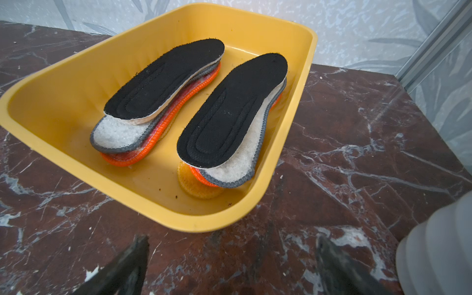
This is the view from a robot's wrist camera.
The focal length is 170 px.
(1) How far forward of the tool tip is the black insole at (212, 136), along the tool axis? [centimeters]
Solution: ~10.2cm
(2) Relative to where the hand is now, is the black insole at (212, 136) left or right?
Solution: Left
